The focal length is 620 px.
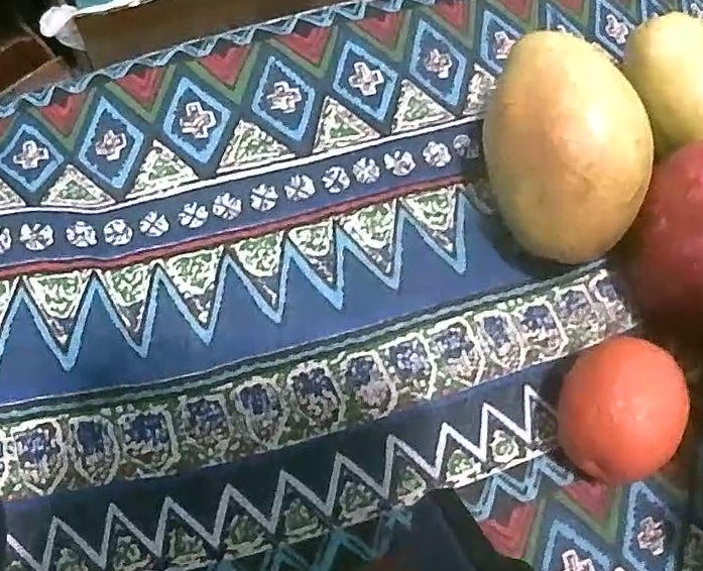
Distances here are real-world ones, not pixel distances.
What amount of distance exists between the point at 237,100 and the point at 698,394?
21.8 cm

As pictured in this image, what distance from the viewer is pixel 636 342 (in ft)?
0.593

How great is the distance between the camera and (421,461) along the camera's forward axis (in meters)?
0.194

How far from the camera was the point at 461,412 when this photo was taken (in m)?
0.204

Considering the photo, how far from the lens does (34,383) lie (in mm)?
176

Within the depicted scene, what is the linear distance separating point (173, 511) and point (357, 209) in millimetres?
128

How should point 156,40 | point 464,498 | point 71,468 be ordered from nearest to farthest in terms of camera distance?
1. point 71,468
2. point 464,498
3. point 156,40

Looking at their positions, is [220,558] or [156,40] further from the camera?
[156,40]

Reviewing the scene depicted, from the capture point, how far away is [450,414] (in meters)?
0.203

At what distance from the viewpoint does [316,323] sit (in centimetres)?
21.1

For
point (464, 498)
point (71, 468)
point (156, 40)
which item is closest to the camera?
point (71, 468)

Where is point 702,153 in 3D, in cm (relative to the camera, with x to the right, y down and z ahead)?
(13.0, -4.8, 19.6)

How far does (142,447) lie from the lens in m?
0.177

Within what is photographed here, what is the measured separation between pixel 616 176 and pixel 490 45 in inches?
4.23

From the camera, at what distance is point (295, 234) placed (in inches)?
8.90

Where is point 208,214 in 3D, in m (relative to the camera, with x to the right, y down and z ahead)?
(-0.052, -0.027, 0.224)

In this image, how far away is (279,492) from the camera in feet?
0.593

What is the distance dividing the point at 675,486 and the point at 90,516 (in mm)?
200

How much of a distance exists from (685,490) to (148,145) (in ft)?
0.797

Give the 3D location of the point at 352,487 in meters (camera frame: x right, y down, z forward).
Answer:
(0.002, 0.062, 0.186)

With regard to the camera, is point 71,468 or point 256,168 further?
point 256,168

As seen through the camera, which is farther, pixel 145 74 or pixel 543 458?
pixel 145 74

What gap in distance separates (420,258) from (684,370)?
115 mm
